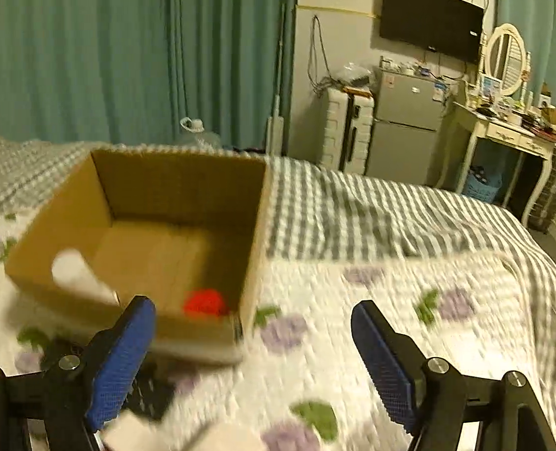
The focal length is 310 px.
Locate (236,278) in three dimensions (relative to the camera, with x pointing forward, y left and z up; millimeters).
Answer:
(334, 46, -59)

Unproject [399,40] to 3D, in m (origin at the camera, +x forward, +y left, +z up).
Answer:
(1.611, -0.816, 1.194)

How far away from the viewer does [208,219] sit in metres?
0.38

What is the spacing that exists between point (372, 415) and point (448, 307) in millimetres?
150

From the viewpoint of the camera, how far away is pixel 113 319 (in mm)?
201

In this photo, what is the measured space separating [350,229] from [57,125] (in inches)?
54.55

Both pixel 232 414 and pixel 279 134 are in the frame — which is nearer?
pixel 232 414

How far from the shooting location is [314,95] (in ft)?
6.49

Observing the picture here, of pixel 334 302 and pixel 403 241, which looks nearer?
pixel 334 302

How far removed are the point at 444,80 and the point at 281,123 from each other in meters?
1.24

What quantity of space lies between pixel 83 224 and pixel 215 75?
2053mm

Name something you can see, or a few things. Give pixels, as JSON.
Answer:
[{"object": "floral quilt", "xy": [354, 357]}]

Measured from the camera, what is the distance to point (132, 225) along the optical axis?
37.9cm

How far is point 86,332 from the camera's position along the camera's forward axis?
236mm

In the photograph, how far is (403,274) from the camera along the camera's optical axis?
0.33 m

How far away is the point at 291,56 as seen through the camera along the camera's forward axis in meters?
1.86

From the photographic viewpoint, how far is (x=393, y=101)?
1.55 metres

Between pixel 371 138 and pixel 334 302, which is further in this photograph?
pixel 371 138
